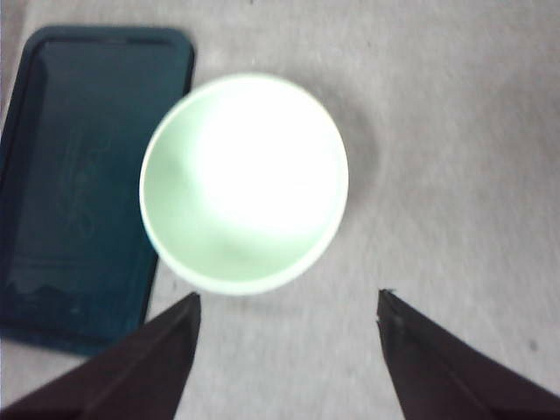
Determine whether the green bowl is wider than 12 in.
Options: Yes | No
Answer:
No
